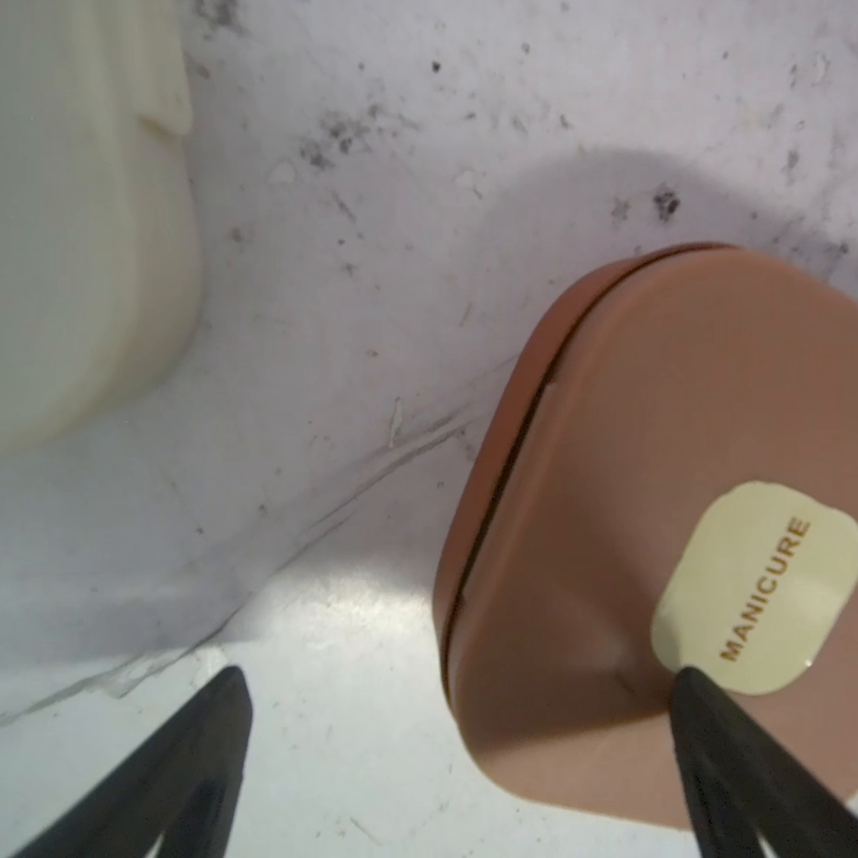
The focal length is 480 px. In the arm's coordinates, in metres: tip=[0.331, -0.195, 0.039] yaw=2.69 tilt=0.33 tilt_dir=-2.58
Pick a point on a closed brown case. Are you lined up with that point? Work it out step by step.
Closed brown case: at (756, 446)
Going straight down, the gripper lands at: (468, 696)
Offset right in the image ≈ 0.052 m
Offset up in the image ≈ 0.047 m
Image right, in the arm's axes = (cos(yaw), sin(yaw)) = (cos(2.69), sin(2.69)) = (-0.900, 0.436)
Image up, in the arm's axes = (-sin(yaw), cos(yaw)) = (-0.436, -0.900)
Move = offset right * image right + offset up * image up = 0.052 * (-0.900, 0.436) + 0.047 * (-0.436, -0.900) = (-0.067, -0.020) m
Target = tip + move = (0.331, -0.195) + (-0.067, -0.020) = (0.264, -0.215) m
Length of the move = sqrt((-0.067)^2 + (-0.020)^2) = 0.070 m
Lined up (within 0.02 m)? 0.070 >= 0.02, so no
